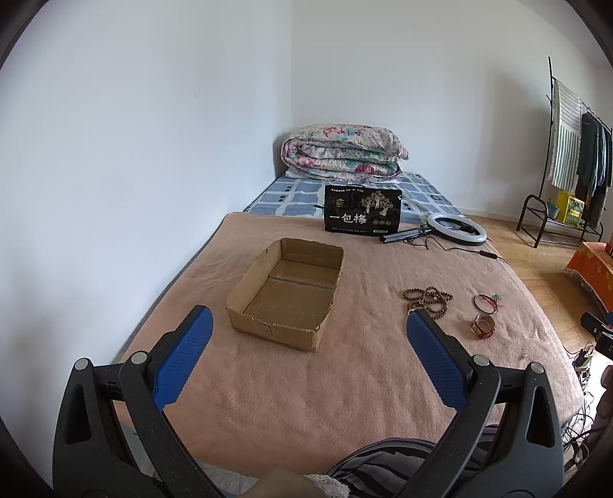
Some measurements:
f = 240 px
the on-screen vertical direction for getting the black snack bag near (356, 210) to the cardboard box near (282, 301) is down
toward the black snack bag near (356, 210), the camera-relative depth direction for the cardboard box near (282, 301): farther
